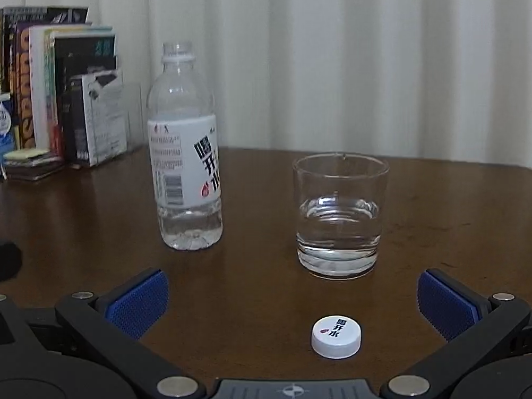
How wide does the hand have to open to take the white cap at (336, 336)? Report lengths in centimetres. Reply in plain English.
To fit around the white cap at (336, 336), the fingers should spread 2.8 cm.
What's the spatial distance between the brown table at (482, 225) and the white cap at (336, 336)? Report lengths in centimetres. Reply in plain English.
distance from the brown table at (482, 225) to the white cap at (336, 336) is roughly 23.4 cm
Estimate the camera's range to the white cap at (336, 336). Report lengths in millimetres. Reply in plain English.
Seen from the camera, the white cap at (336, 336) lies at a depth of 209 mm.
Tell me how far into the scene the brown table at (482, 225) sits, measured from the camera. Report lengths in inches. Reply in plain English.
The brown table at (482, 225) appears at a camera distance of 14.5 in.
